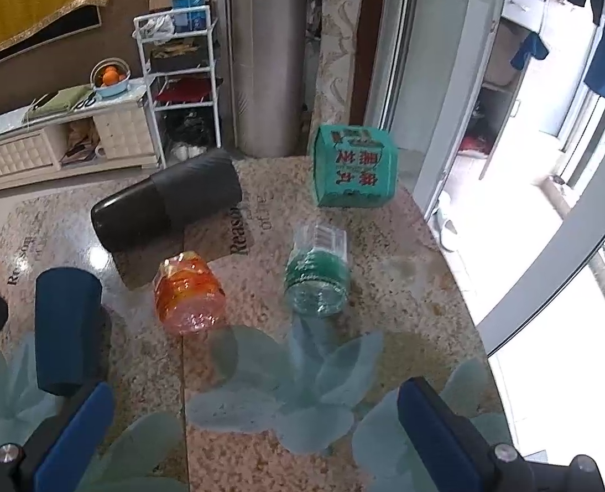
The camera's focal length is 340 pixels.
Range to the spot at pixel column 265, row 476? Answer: 23.7 centimetres.
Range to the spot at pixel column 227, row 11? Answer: 121.9 centimetres.
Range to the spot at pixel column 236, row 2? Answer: 115.9 centimetres.
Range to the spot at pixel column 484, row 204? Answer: 175.1 centimetres.
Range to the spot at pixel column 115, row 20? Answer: 129.2 centimetres.
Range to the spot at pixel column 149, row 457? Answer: 23.2 centimetres.
